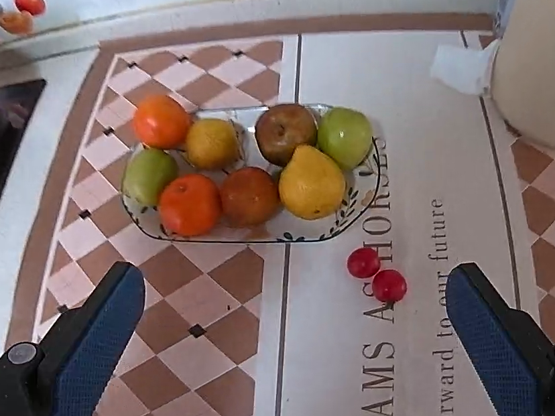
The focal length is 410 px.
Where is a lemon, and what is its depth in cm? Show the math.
Position in the image: (313, 183)
Endpoints: (294, 214), (329, 157)
Apparent span = sqrt((329 - 294)**2 + (214 - 157)**2) = 67 px
True span ~ 6.0 cm
Distance from the camera = focal length * true span / apparent span = 410 * 6.0 / 67 = 36.7 cm
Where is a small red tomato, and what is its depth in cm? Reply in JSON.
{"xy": [364, 262], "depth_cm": 36.2}
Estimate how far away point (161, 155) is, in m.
0.415
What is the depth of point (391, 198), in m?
0.414
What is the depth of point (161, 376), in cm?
34.5
